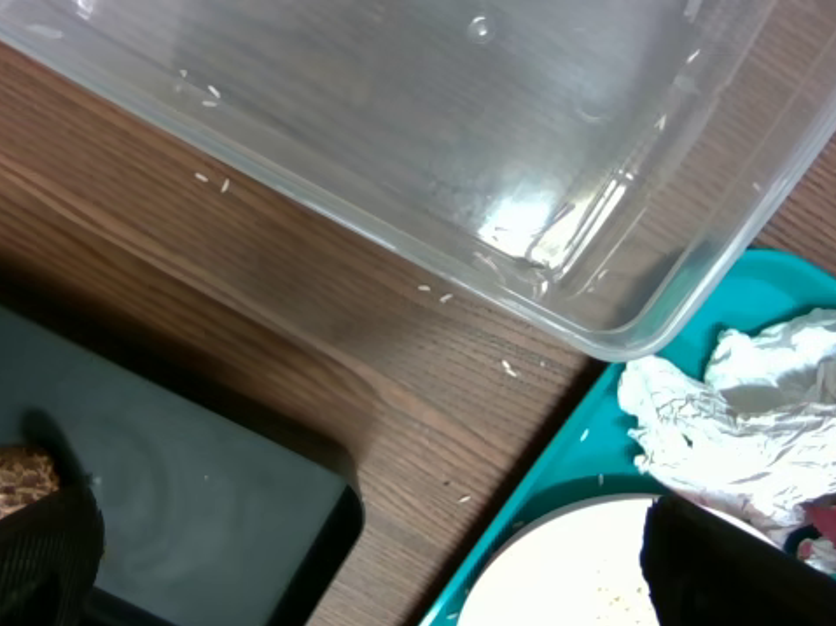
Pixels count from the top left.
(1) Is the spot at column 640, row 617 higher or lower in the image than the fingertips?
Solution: lower
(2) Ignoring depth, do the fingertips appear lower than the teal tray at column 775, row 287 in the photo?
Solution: yes
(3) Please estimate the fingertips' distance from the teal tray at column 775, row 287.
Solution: 258 millimeters
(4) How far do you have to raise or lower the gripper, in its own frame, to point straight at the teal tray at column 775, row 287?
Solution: down 32 millimeters
